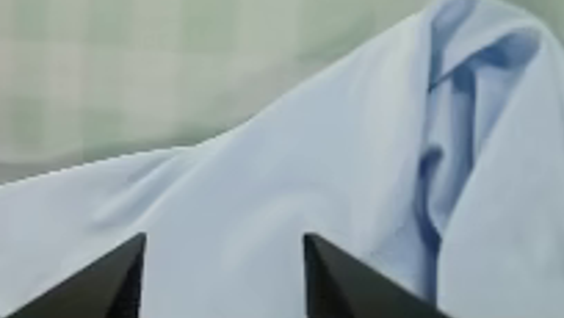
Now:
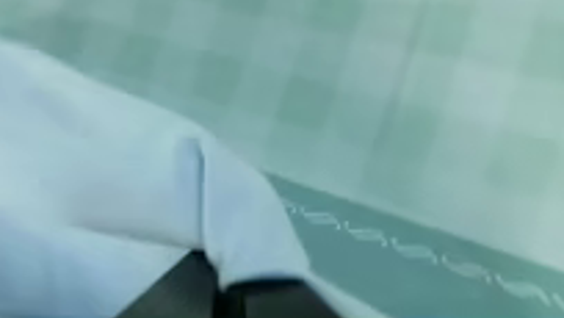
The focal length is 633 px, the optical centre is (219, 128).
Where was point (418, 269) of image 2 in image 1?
out of view
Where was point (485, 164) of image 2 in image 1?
out of view
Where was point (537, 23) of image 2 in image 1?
out of view
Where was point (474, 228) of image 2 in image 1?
out of view
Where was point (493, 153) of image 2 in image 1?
out of view
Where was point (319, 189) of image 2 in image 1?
out of view
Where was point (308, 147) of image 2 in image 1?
out of view
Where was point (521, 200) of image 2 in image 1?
out of view
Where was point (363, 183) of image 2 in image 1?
out of view
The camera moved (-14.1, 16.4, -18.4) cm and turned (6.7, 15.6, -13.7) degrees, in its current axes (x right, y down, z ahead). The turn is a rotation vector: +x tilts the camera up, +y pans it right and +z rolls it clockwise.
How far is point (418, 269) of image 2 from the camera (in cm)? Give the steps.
In image 1: out of view, so can't triangulate
Estimated depth ≈ 44.3 cm
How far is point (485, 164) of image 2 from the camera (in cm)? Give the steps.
In image 1: out of view, so can't triangulate
Estimated depth ≈ 43.7 cm
